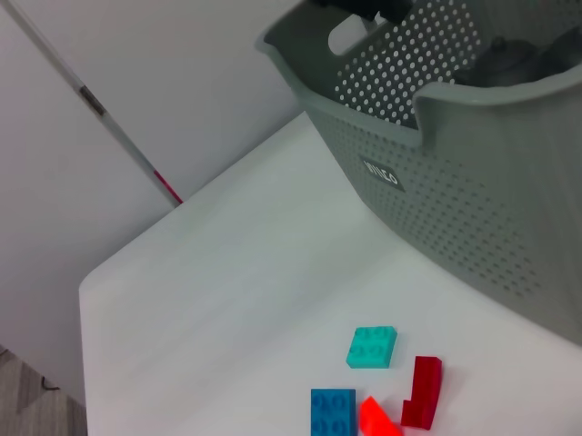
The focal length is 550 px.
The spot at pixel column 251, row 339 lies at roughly 50.0cm from the camera.
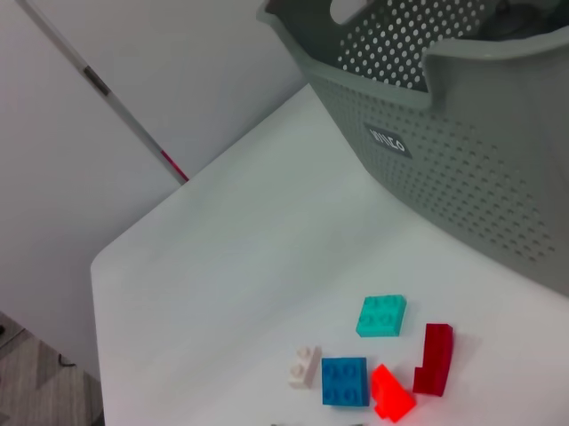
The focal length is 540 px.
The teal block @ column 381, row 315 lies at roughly 39.3cm from the camera.
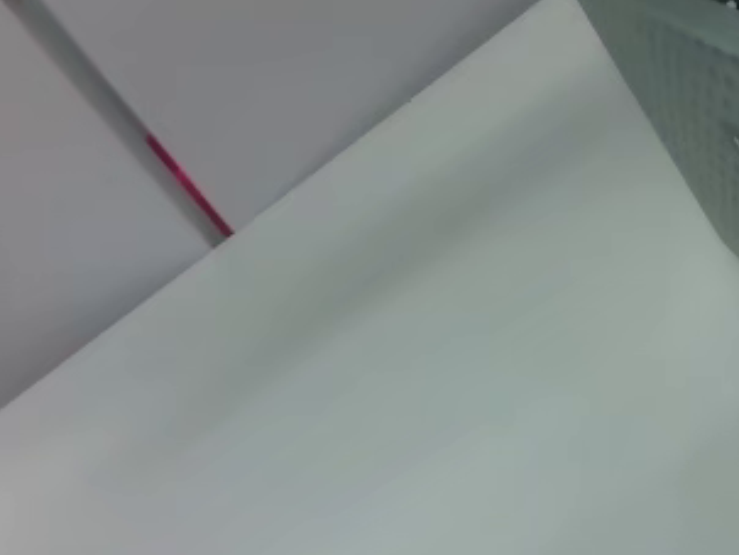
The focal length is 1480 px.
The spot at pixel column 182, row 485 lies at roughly 66.3cm from the camera.
